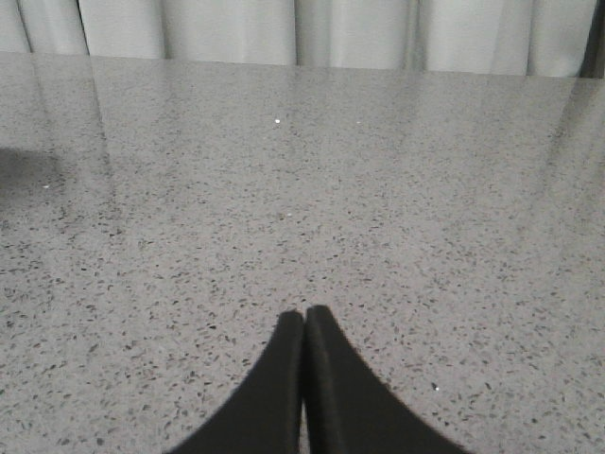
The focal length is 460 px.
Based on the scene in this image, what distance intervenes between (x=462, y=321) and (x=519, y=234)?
9.0 cm

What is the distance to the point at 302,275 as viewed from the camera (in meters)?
0.230

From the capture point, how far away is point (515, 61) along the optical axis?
1.932 ft

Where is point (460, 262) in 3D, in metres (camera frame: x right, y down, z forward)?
(0.081, 0.024, 0.244)

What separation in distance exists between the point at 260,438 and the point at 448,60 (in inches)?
23.82

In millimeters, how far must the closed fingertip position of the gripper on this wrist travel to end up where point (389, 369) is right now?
78

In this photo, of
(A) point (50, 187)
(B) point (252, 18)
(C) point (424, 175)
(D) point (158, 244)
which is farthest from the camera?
(B) point (252, 18)

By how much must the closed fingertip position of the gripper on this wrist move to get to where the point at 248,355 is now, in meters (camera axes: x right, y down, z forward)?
(-0.024, 0.024, 0.069)

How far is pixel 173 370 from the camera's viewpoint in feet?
0.586

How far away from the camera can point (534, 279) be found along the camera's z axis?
234 mm

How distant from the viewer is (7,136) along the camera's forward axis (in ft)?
1.191

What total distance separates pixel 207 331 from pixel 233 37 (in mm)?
478

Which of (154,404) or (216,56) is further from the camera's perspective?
(216,56)

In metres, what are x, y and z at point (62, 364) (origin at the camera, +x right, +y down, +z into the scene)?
(-0.093, 0.057, 0.179)

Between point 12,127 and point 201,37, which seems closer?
point 12,127

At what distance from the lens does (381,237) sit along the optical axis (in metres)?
0.261

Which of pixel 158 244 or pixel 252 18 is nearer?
pixel 158 244

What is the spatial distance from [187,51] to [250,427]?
0.601 metres

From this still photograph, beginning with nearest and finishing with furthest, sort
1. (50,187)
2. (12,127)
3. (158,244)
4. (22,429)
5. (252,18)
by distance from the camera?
1. (22,429)
2. (158,244)
3. (50,187)
4. (12,127)
5. (252,18)

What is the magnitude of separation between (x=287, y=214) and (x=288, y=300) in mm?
77

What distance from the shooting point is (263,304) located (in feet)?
0.694

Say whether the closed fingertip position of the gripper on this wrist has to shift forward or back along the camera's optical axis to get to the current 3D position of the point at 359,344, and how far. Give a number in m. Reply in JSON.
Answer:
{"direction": "forward", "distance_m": 0.076}

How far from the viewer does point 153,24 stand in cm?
57.8

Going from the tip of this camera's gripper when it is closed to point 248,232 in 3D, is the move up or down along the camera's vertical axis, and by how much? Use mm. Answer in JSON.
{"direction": "up", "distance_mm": 23}

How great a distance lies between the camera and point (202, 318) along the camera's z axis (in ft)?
0.664

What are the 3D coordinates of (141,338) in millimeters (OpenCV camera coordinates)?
(-68, 50, 192)

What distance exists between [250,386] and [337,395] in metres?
0.015
